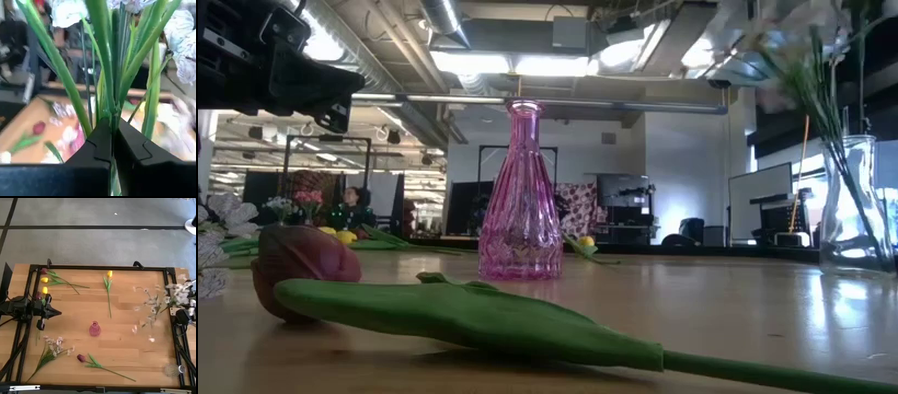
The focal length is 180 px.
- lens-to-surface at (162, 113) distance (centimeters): 81
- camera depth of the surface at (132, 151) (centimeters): 7
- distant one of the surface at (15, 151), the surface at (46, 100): surface at (46, 100)
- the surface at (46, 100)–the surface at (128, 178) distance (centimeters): 84
